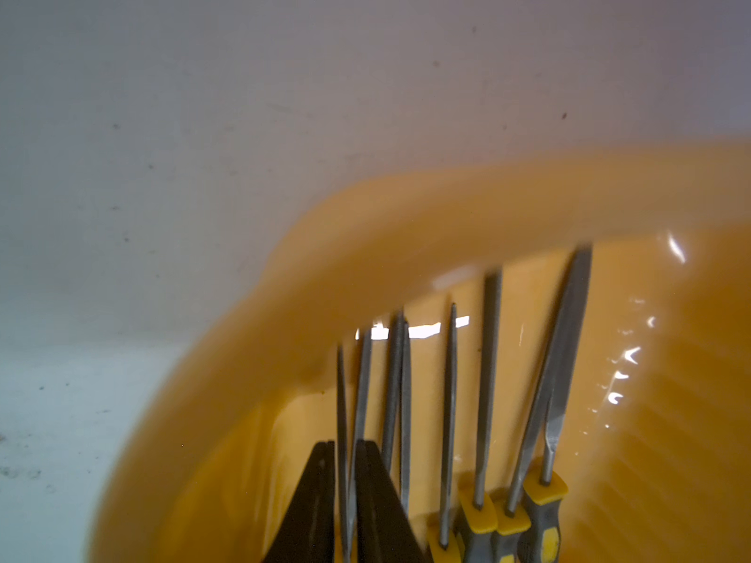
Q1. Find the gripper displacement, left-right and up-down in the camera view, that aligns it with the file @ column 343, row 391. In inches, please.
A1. left by 0.1 inches / up by 0.2 inches

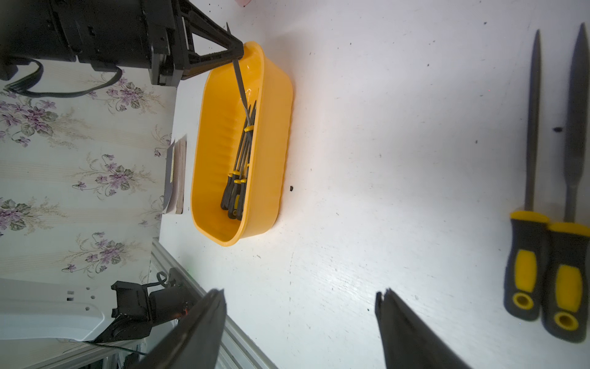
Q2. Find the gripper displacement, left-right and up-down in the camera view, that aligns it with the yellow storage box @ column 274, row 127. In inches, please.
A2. left by 1.1 inches / up by 1.2 inches

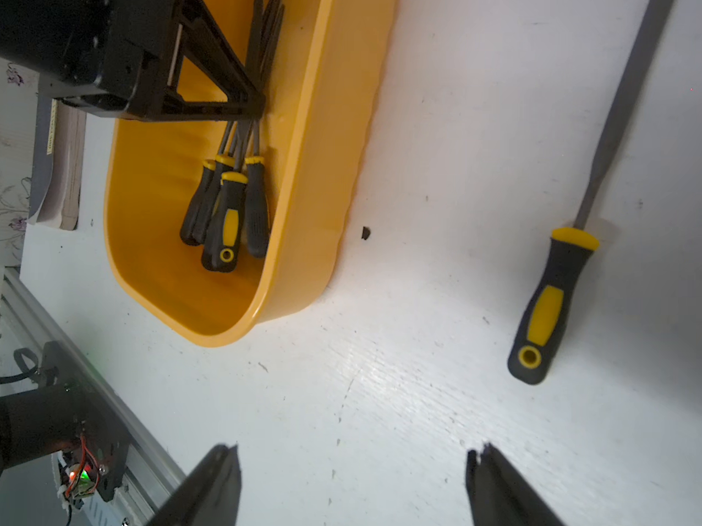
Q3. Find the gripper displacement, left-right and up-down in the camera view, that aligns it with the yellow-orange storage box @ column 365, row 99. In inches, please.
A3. right by 0.4 inches / up by 2.8 inches

